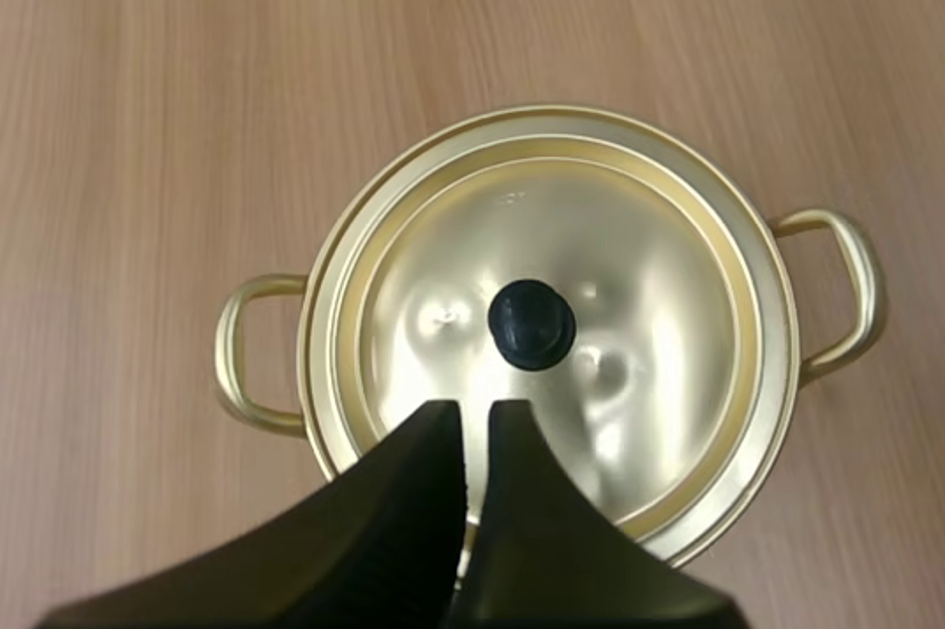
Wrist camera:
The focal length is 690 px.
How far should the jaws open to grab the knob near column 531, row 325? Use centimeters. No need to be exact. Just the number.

3

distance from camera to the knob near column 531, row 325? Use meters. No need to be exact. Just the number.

0.21

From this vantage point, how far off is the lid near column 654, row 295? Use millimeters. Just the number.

242

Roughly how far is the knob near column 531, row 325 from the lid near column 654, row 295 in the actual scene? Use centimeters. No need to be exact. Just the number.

5

